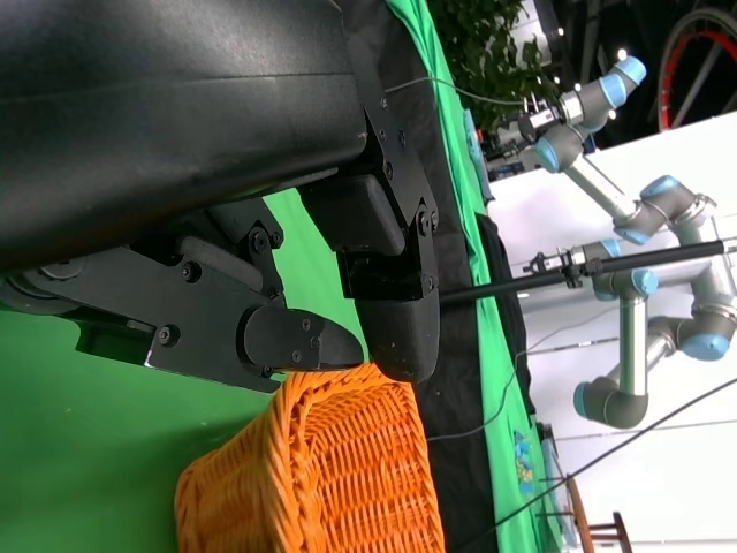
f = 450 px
**Compared with the basket at pixel <324, 472>, is the surface at <328, 77> closer to the camera?
1: Yes 2: No**
1

**camera to the surface at <144, 221> distance pls
1: 5.3 inches 2: 2.4 inches 3: 1.1 inches 4: 11.5 inches**
2

**Estimate the true distance between the basket at pixel <324, 472> and the surface at <598, 360>.
1: 70.0 inches 2: 106.1 inches 3: 160.8 inches 4: 243.7 inches**
1

**The surface at <66, 307> — depth?
1: 13.3 inches 2: 2.9 inches 3: 4.8 inches 4: 8.0 inches**
2

**How much farther away does the surface at <598, 360> sit than the surface at <402, 191>?
1: 118.0 inches 2: 38.1 inches 3: 67.1 inches**
3

**At what distance from the camera does the surface at <515, 421> appear?
1: 68.2 inches 2: 247.7 inches 3: 130.0 inches 4: 35.8 inches**
4

**Depth of the surface at <275, 201> from the viewer?
1: 15.1 inches 2: 23.0 inches**
1

